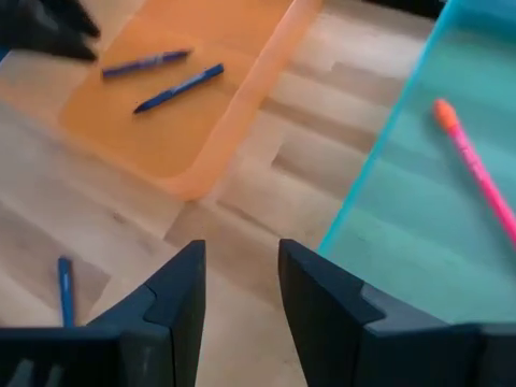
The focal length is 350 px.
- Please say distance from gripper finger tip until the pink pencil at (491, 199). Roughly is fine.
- Approximately 9in.
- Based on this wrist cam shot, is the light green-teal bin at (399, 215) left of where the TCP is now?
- no
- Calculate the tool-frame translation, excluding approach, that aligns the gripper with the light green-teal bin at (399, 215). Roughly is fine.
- 5in right; 2in down.
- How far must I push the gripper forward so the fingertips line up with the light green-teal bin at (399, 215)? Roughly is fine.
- 5in forward.
